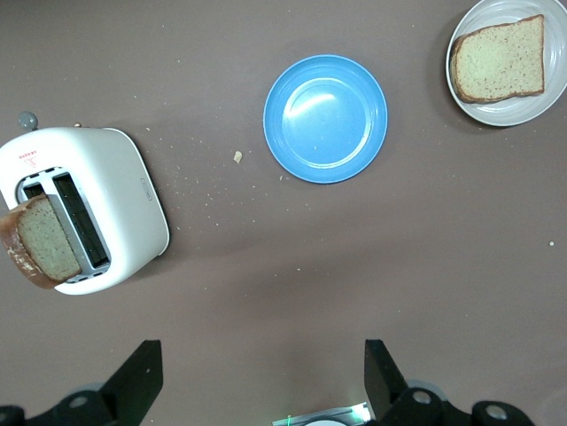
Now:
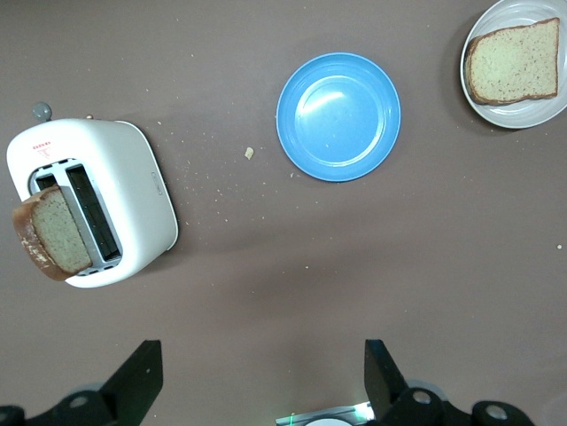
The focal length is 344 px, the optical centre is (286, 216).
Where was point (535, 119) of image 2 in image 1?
[523, 116]
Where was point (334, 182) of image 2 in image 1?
[323, 184]
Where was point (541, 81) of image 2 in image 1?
[528, 78]
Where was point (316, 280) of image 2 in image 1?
[309, 282]
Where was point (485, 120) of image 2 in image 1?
[472, 118]
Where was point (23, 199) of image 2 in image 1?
[11, 208]
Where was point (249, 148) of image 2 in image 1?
[238, 152]
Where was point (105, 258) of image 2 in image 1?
[95, 265]
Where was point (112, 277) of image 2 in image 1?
[102, 283]
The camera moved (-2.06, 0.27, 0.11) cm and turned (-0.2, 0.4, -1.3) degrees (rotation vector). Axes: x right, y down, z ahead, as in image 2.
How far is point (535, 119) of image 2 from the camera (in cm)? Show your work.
In image 1: (523, 116)
Lens distortion: small
With the camera's turn undone = (523, 116) rotated by (0.2, -0.4, 1.3) degrees = (522, 121)
Parallax in x = 522 - 535 = -13 px
Pixels from centre = 522 - 286 = 236 px
Depth = (focal length * move right - pixels from centre * move ahead) / parallax = (344 * (-2.06) - 236 * 0.11) / (-13) = (-708.64 - 25.96) / (-13) = -734.6 / (-13) = 56.5 cm
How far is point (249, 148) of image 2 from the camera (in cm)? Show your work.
In image 1: (238, 152)
Lens distortion: small
With the camera's turn undone = (238, 152) rotated by (0.2, -0.4, 1.3) degrees = (237, 150)
Parallax in x = 237 - 249 = -12 px
Pixels from centre = 237 - 286 = -49 px
Depth = (focal length * move right - pixels from centre * move ahead) / parallax = (344 * (-2.06) - (-49) * 0.11) / (-12) = (-708.64 - (-5.39)) / (-12) = -703.25 / (-12) = 58.6 cm
